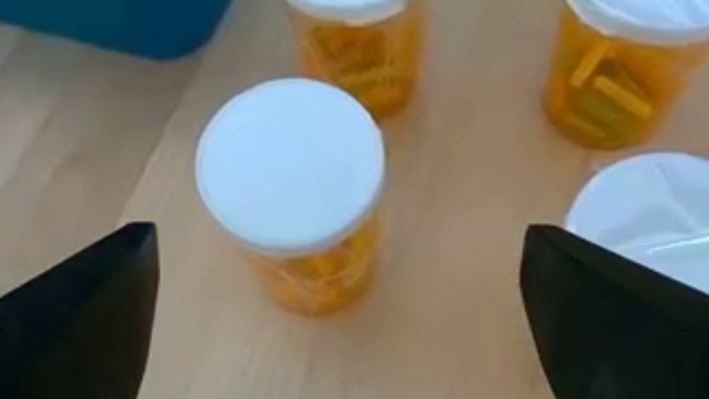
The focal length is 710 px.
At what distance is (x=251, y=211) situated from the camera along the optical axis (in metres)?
0.162

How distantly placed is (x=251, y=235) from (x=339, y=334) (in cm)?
6.8

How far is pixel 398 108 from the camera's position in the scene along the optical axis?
0.812 feet

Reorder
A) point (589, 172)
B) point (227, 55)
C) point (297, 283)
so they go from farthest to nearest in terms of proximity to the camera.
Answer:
1. point (227, 55)
2. point (589, 172)
3. point (297, 283)

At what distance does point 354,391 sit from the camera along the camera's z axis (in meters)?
0.210

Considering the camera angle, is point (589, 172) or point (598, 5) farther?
point (589, 172)

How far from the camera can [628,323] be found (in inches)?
3.21

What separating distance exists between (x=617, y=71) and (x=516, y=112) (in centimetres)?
4.9

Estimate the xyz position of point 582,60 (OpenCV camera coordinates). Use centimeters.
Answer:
(6.4, -4.0, 20.8)

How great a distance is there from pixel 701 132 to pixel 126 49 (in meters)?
0.204

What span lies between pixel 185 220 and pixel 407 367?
0.086 m

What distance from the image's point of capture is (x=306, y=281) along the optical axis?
189mm

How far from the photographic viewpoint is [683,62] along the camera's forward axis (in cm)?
19.5

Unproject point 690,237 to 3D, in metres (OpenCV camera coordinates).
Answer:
(0.067, 0.007, 0.152)

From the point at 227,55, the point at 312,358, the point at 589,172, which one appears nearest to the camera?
the point at 312,358

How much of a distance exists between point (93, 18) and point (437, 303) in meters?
0.155

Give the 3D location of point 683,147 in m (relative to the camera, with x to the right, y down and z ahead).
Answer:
(0.104, -0.017, 0.239)

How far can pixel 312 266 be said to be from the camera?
6.87 inches

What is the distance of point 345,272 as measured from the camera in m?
0.195

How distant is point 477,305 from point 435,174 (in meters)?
0.046

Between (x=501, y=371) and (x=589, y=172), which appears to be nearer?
(x=501, y=371)

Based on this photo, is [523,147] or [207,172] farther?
[523,147]

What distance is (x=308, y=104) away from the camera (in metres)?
0.173
